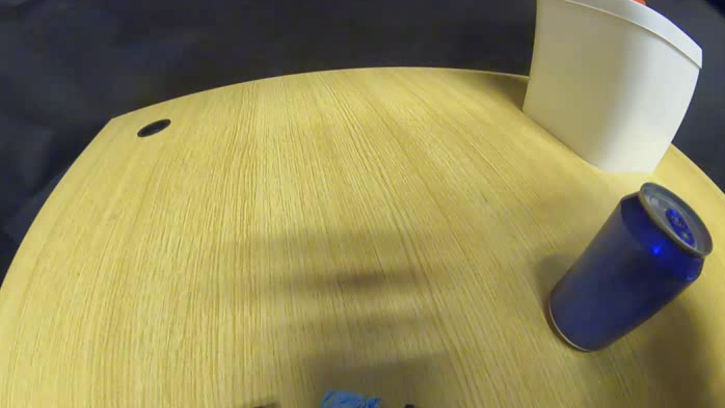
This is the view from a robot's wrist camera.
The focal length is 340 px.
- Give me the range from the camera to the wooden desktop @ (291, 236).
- 22.4 cm
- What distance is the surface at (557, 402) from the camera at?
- 13.1 cm
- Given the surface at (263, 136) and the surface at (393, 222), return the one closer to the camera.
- the surface at (393, 222)
